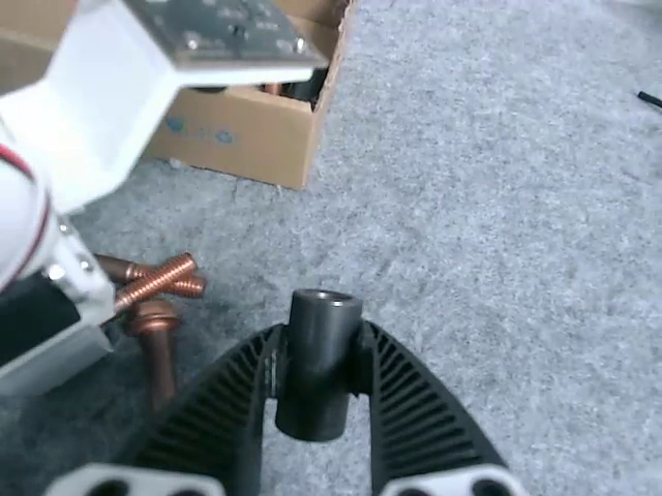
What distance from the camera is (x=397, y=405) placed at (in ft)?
0.304

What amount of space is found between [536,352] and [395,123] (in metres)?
0.146

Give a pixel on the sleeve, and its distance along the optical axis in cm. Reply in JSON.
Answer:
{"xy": [316, 362], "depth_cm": 12.1}

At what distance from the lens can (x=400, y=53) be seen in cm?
30.8

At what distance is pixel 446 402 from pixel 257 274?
0.415 ft

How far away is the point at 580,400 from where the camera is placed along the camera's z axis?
0.631ft

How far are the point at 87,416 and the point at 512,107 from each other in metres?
0.276

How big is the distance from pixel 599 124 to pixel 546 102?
1.38 inches

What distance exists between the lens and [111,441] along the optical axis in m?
0.160

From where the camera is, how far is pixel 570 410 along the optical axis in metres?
0.189

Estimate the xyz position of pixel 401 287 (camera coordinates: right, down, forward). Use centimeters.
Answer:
(2.6, 1.8, 20.9)

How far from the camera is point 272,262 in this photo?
0.679 feet

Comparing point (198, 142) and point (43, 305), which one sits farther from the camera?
point (198, 142)

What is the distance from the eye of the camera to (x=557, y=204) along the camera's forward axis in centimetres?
25.2

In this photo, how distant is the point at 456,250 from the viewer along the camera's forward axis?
225mm

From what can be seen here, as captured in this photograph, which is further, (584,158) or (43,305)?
(584,158)

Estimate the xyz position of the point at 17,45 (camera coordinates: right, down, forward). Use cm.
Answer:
(-13.3, -8.3, 18.8)

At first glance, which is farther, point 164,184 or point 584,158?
point 584,158
